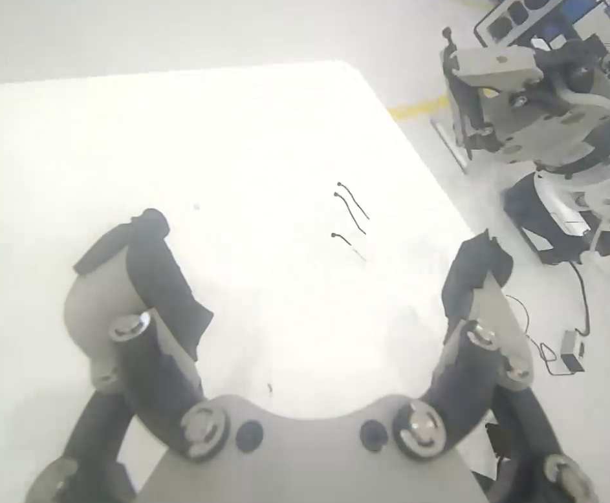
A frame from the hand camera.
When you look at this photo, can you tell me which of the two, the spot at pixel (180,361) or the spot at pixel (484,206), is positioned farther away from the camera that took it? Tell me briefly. It would be the spot at pixel (484,206).
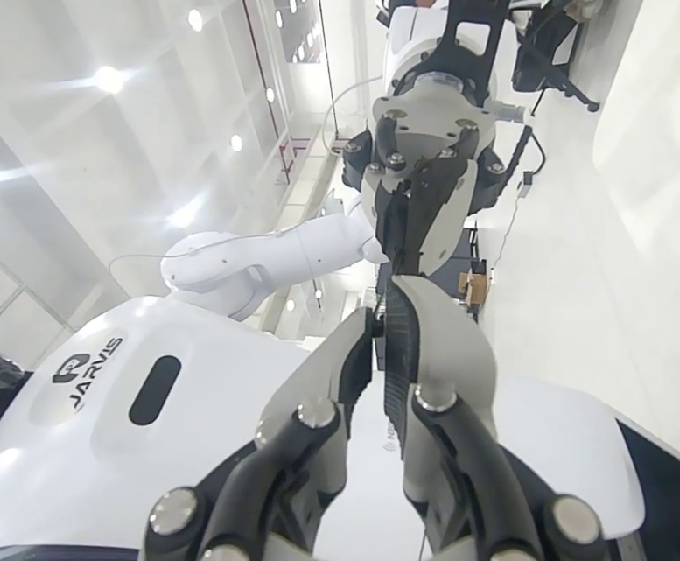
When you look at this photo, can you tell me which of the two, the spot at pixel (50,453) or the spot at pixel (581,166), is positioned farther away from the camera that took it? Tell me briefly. It would be the spot at pixel (581,166).
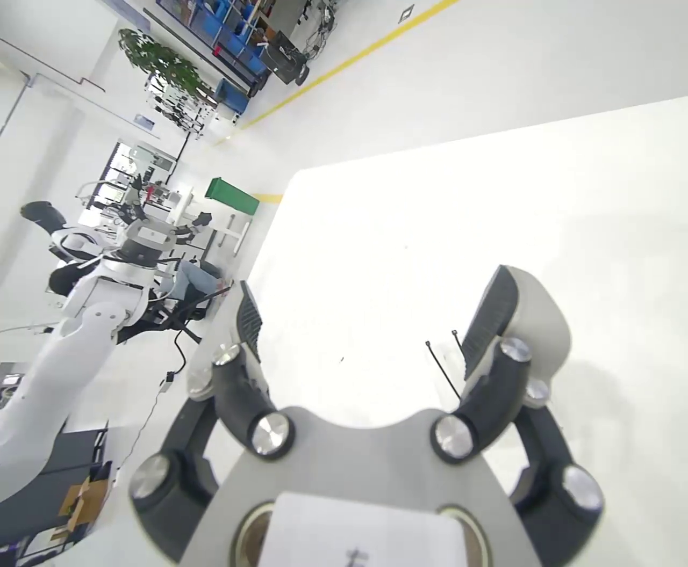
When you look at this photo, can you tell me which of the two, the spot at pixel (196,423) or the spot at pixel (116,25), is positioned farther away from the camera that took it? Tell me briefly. It would be the spot at pixel (116,25).
